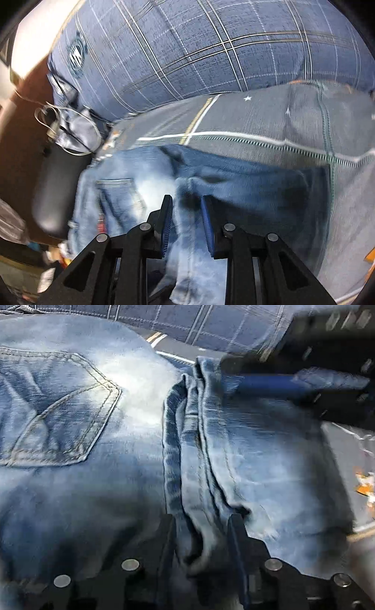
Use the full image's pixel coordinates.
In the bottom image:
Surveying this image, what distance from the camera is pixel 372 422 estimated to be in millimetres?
120

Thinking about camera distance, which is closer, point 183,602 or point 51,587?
point 51,587

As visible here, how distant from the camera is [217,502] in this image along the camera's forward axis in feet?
0.429

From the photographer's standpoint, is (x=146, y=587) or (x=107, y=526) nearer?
(x=146, y=587)

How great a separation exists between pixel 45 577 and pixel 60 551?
1.6 cm

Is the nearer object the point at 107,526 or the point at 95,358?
the point at 107,526

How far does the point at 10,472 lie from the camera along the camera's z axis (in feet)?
0.338

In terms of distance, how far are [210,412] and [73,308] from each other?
0.353m

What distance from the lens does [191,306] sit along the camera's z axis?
1.146 ft

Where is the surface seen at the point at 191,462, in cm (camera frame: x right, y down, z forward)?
(0.2, 0.3, 14.4)

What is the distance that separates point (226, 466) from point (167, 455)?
0.127 feet

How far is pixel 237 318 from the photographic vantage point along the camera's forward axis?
0.380 metres

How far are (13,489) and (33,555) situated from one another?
3.8 cm

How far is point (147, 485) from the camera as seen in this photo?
0.134 metres

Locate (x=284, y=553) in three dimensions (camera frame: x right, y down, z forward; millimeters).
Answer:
(64, 65, 135)

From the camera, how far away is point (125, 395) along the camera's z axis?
17.0cm

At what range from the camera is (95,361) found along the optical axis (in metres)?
0.178
